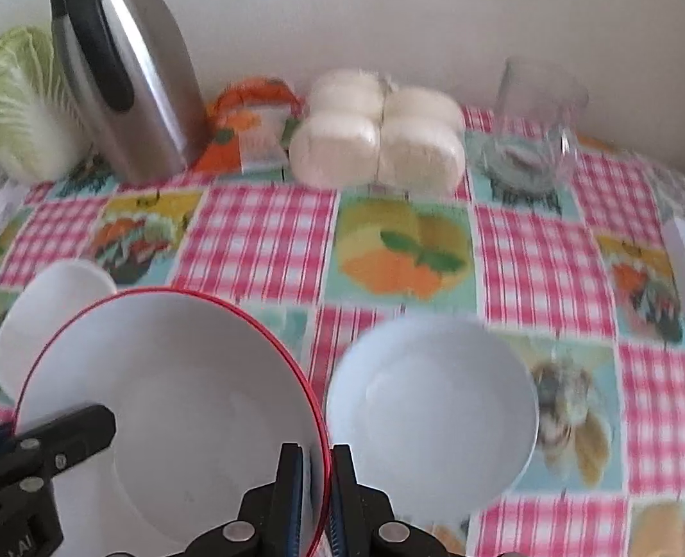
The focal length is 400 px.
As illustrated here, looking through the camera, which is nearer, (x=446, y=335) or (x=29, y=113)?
(x=446, y=335)

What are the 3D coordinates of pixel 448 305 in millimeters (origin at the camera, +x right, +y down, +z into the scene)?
(77, 18, 282)

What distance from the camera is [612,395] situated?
23.9 centimetres

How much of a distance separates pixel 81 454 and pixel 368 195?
299 mm

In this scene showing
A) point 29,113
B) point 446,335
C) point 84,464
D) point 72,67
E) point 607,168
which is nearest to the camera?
point 84,464

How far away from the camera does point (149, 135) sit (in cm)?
33.7

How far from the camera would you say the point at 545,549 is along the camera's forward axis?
0.600 feet

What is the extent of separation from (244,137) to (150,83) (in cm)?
10.6

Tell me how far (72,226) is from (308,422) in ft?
1.26

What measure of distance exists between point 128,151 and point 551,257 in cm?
40.7

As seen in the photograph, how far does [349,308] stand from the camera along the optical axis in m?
0.28

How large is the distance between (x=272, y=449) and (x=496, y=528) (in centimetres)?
16.4

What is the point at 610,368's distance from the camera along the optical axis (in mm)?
251

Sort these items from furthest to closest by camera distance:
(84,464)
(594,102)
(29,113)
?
(594,102) > (29,113) > (84,464)

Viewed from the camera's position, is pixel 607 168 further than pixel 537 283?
Yes

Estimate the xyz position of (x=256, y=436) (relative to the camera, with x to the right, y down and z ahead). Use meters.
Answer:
(-0.032, 0.059, 0.137)

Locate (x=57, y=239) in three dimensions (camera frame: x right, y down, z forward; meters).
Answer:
(-0.301, -0.057, 0.341)

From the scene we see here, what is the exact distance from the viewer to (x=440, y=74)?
17.46 inches

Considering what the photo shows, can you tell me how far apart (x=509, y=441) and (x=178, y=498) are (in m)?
0.17

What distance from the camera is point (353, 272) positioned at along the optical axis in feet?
0.98

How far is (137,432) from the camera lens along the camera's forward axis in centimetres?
13.6

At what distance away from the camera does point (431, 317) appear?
0.22 metres
